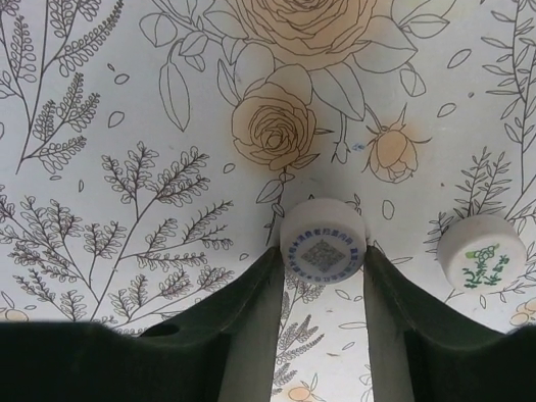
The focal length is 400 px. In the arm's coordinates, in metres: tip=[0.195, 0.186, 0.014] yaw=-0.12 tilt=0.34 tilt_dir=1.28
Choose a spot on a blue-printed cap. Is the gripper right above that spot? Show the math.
Blue-printed cap: at (323, 248)
Going straight down, the gripper lands at: (323, 254)
Offset right in the picture ≈ -0.001 m
Offset up in the picture ≈ 0.009 m
Picture right, in the arm's axes = (cos(yaw), sin(yaw)) = (cos(-0.12), sin(-0.12)) = (0.993, -0.120)
Picture up, in the arm's axes = (-sin(yaw), cos(yaw)) = (0.120, 0.993)
Move = offset right · picture right + offset up · picture up = -0.001 · (0.993, -0.120) + 0.009 · (0.120, 0.993) = (0.000, 0.009) m
Goal = tip + move = (0.195, 0.186) + (0.000, 0.009) = (0.195, 0.195) m
Length of the move = √(0.000² + 0.009²) = 0.009 m
Lined up (within 0.02 m)? 0.009 < 0.02, so yes
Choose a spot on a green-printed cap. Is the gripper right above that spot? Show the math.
Green-printed cap: at (481, 251)
Going straight down, the gripper lands at: (323, 254)
Offset right in the picture ≈ 0.055 m
Offset up in the picture ≈ 0.006 m
Picture right, in the arm's axes = (cos(yaw), sin(yaw)) = (cos(-0.12), sin(-0.12)) = (0.993, -0.120)
Picture up, in the arm's axes = (-sin(yaw), cos(yaw)) = (0.120, 0.993)
Move = offset right · picture right + offset up · picture up = 0.055 · (0.993, -0.120) + 0.006 · (0.120, 0.993) = (0.055, -0.001) m
Goal = tip + move = (0.195, 0.186) + (0.055, -0.001) = (0.250, 0.185) m
Length of the move = √(0.055² + (-0.001)²) = 0.055 m
Lined up (within 0.02 m)? 0.055 ≥ 0.02, so no
